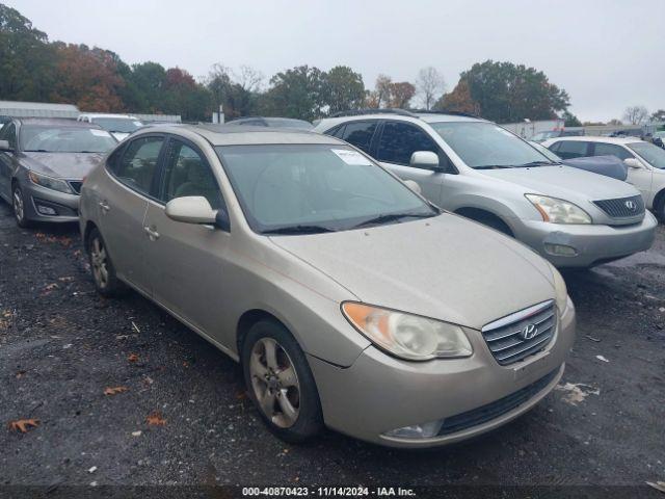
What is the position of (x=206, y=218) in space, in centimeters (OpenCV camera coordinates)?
(-77, -19, 320)

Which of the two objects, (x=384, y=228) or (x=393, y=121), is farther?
(x=393, y=121)

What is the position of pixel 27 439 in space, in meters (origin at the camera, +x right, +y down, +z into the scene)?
(-1.71, 1.07, 2.96)

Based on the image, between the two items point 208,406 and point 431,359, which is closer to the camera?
point 431,359

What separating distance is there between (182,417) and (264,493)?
0.85 metres

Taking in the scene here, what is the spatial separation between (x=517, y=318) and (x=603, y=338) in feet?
7.32

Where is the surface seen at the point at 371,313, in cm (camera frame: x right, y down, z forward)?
(18, 30, 249)

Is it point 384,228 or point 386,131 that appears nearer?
point 384,228

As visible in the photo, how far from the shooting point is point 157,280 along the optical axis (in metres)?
3.94

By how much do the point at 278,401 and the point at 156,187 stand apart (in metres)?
2.01

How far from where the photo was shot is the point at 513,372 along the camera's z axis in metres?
2.59

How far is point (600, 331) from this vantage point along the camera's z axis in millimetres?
4570

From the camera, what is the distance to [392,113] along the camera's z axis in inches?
262

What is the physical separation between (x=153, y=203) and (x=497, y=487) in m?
2.98

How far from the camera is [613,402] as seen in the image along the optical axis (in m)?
3.41

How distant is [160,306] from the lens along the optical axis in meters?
4.02

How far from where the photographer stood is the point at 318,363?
256cm

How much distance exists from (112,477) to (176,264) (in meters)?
1.44

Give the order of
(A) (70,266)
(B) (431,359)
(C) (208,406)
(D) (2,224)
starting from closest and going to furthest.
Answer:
(B) (431,359), (C) (208,406), (A) (70,266), (D) (2,224)

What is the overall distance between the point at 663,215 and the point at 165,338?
9.65 m

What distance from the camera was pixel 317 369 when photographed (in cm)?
258

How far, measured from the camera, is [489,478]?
2.67 m

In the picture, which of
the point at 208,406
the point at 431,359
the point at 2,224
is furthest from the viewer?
the point at 2,224
